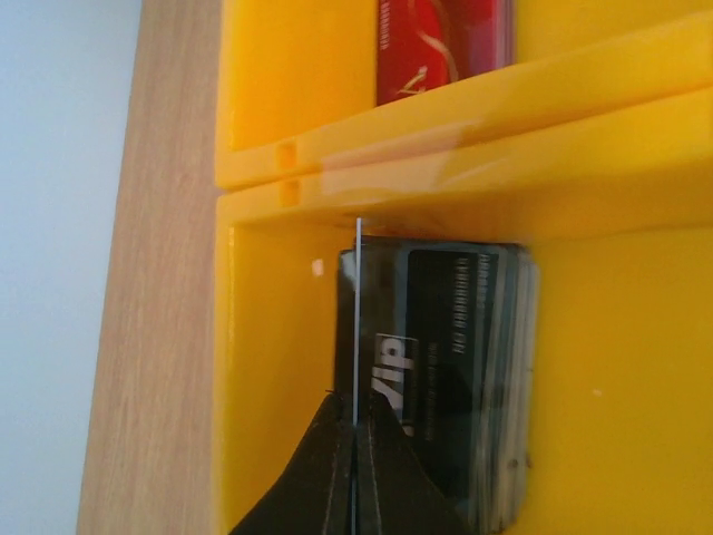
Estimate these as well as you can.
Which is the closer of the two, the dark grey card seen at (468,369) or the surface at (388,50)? dark grey card seen at (468,369)
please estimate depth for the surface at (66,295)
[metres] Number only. 0.358
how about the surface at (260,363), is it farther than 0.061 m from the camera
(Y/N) Y.
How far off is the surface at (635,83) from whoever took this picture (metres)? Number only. 0.062
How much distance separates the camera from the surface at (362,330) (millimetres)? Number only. 141
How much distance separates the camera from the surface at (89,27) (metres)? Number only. 0.334
